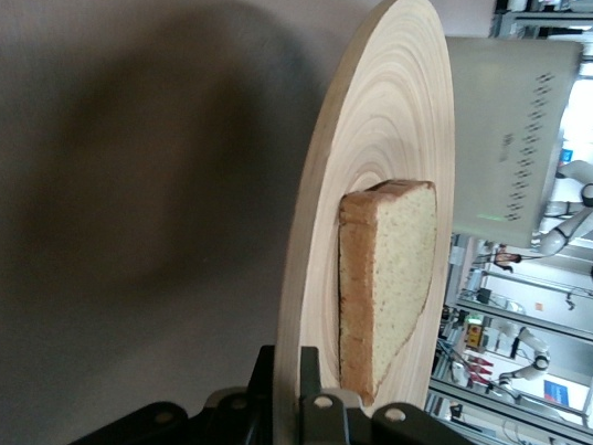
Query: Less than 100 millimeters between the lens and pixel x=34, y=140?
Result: No
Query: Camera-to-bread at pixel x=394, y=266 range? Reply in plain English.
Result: From where the picture was taken, the bread at pixel x=394, y=266 is about 230 millimeters away.
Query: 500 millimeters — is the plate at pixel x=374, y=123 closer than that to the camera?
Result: Yes
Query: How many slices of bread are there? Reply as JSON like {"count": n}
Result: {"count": 1}
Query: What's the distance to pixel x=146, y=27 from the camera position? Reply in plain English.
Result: Along the camera's viewing axis, pixel x=146, y=27 is 166 millimeters out.
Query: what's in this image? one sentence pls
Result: A slice of bread sits on a round wooden board or plate, with a black gripper at the bottom edge and a lab with robot arms in the background.
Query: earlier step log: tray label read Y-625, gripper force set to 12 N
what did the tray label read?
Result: Y-625
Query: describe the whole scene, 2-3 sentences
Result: The view is turned sideways, with a round light wood board standing upright in the frame and a piece of bread with a brown crust on it. Black gripper parts show along the bottom, and a plain grey-brown surface with a dark shadow fills the left. On the right there's a pale panel with dark markings, and behind it a workspace with metal framing and white robot arms.
